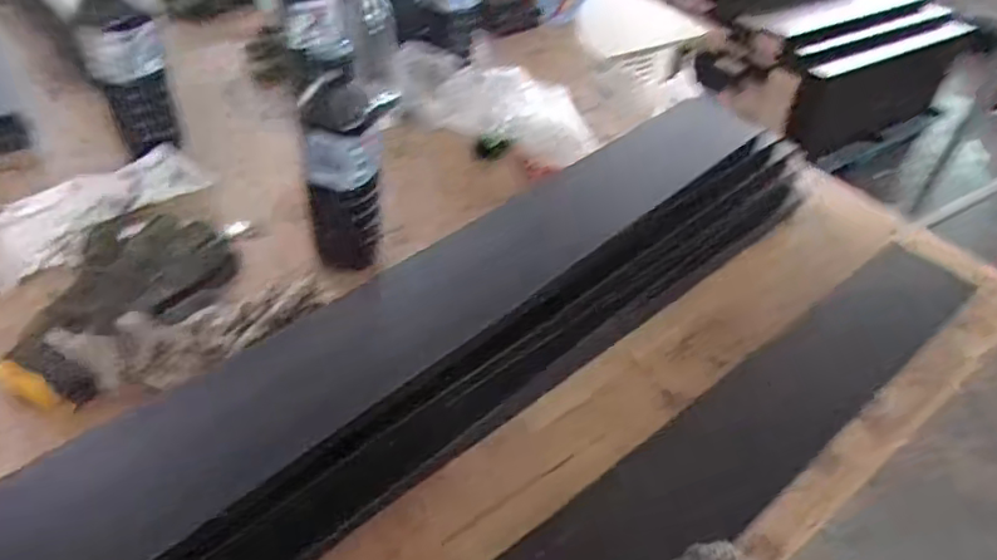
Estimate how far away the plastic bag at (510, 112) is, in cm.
81.6
